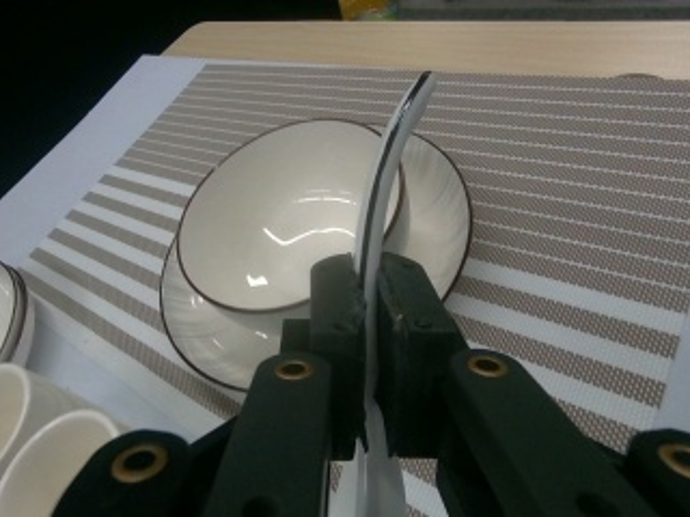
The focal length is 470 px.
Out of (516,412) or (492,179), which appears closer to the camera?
(516,412)

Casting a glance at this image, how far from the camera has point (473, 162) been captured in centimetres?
29.7

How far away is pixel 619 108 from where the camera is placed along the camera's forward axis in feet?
0.94

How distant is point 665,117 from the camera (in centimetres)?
27.2

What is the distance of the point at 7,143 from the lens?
56.2 cm

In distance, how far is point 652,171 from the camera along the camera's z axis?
0.25 metres

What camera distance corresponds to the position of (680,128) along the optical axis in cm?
26.5

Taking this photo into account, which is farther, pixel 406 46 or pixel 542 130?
pixel 406 46

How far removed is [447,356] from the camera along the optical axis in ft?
0.26

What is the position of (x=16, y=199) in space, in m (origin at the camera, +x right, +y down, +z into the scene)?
(-0.339, -0.061, 0.461)

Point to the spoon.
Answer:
[395,151]

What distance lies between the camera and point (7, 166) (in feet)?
1.85

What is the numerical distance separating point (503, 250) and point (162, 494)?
23.0cm

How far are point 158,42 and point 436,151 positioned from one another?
1.957 feet

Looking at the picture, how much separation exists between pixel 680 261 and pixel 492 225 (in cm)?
8.6

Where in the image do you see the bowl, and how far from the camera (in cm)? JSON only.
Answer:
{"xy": [287, 227], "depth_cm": 27.5}

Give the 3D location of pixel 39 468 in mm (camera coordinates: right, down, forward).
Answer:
(-132, 91, 193)

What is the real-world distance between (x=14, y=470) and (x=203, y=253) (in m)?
0.12

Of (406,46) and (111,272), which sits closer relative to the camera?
(111,272)
